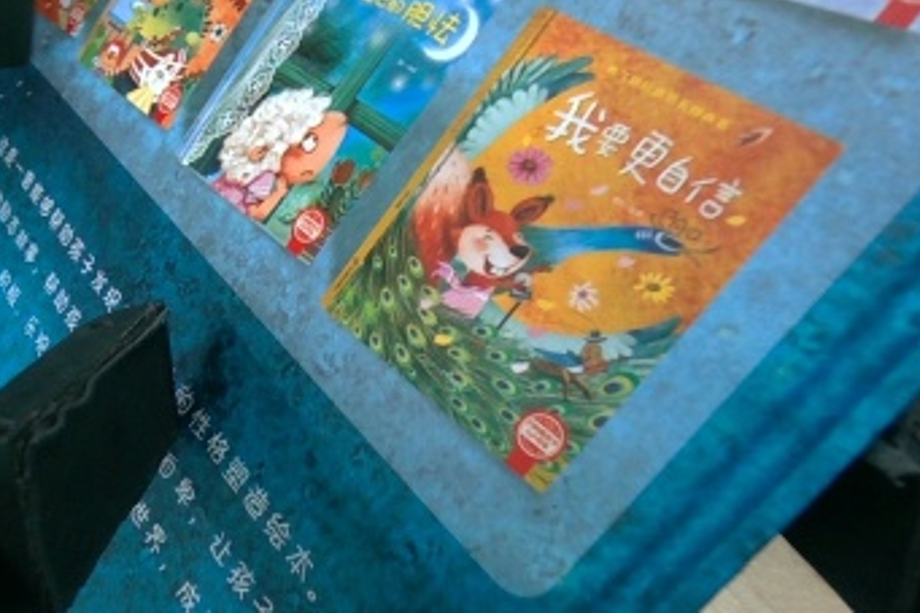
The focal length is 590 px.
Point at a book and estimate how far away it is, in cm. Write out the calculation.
Position in the image: (605, 184)
Endpoints: (425, 391), (693, 77)
Size in the image = sqrt((693 - 425)**2 + (391 - 77)**2) = 413 px
Real size ~ 5.8 cm
Depth = focal length * real size / size in the image = 590 * 5.8 / 413 = 8.3 cm
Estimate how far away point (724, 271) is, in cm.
7.5
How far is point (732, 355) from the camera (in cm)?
7.3
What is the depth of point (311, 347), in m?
0.10
